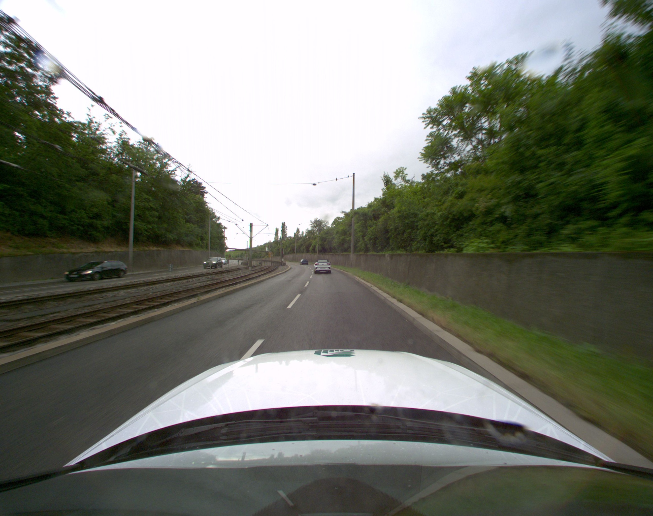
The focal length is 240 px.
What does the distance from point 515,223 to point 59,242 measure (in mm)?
31935

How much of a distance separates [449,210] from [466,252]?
3582mm

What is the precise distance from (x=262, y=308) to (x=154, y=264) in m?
32.2

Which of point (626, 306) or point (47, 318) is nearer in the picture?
point (626, 306)

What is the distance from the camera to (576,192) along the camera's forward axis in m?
4.88

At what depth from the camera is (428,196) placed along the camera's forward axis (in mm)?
13469

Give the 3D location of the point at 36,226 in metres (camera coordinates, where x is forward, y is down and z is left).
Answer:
(19.51, -2.35, 23.51)

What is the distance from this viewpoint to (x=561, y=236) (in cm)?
545

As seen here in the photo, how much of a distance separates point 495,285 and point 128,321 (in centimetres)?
820

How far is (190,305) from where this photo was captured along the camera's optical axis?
8056mm

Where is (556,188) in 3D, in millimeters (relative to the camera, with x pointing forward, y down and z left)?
(5290, -1452, -4872)

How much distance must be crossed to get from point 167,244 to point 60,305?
117 feet

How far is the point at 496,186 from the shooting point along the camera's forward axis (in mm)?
7933

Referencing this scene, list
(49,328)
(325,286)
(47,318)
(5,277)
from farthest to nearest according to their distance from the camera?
(5,277)
(325,286)
(47,318)
(49,328)

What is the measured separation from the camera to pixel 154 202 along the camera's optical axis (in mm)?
33857

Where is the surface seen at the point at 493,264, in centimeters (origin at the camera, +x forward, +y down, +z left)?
(528, 17, -351)

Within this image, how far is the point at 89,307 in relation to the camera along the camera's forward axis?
8309 mm

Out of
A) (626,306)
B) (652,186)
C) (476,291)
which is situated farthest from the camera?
(476,291)

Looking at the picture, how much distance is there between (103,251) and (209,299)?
22837 millimetres

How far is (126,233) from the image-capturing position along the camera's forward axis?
98.8 feet

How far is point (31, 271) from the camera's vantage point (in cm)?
1693

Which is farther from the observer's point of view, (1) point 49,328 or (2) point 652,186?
(1) point 49,328
